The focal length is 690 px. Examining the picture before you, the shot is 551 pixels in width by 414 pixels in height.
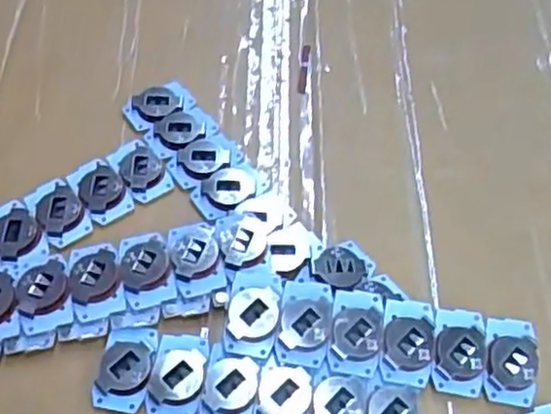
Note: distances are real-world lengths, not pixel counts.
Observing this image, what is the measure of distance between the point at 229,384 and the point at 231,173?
0.09 meters

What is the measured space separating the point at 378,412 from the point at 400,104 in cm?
14.2

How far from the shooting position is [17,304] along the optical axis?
0.782ft

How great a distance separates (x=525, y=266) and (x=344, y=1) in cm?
16.3

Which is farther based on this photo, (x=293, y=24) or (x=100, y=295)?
(x=293, y=24)

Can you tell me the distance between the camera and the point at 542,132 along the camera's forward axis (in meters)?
0.31

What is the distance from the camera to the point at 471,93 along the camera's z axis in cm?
31.9

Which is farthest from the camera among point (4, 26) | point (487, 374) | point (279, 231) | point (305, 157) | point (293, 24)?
point (4, 26)

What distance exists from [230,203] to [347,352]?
7.5 cm

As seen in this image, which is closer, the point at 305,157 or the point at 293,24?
the point at 305,157

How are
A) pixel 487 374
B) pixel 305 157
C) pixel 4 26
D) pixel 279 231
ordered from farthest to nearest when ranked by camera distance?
1. pixel 4 26
2. pixel 305 157
3. pixel 279 231
4. pixel 487 374

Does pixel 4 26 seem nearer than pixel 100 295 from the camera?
No

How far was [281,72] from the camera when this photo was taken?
32.1 cm

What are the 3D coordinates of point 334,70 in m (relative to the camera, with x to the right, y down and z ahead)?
(0.028, -0.063, 0.321)

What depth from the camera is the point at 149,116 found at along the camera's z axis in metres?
0.30

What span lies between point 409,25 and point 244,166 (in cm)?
12.3

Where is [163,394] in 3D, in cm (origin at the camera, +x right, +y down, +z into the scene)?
(-3.7, 6.2, 23.0)

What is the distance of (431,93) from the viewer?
1.040 feet

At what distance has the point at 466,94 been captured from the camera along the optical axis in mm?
319

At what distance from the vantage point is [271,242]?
10.27 inches

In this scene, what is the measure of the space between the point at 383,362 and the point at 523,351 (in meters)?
0.05

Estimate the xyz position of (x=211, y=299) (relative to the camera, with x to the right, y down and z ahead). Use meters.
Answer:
(-0.023, 0.033, 0.249)

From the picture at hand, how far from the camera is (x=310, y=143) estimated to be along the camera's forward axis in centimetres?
29.5
